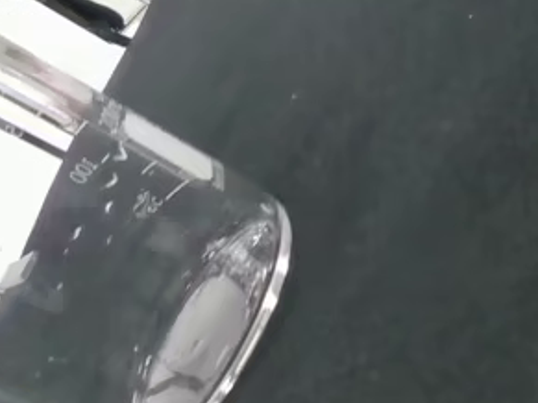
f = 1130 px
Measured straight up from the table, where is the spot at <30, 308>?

1.6 in

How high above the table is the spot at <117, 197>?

1.4 in

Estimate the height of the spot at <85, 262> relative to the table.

1.4 in

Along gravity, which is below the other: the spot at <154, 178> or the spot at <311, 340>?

the spot at <311, 340>

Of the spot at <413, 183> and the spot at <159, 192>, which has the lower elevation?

the spot at <413, 183>

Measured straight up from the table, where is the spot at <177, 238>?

0.9 in

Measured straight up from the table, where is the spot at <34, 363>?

1.3 in

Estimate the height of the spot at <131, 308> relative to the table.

0.9 in

